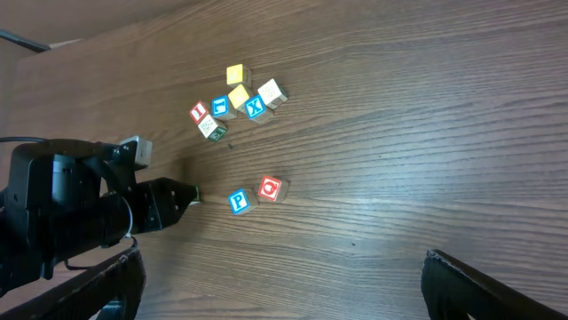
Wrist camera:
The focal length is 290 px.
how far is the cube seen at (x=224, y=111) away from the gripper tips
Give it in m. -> 0.394
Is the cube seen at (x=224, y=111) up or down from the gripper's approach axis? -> down
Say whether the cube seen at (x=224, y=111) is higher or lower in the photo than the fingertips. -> higher
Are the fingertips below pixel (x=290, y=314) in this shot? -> no
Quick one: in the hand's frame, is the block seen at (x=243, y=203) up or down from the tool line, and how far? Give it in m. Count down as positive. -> 0.164
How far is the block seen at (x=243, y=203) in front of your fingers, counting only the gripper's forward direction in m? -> 0.286
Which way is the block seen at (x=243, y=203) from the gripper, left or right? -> left
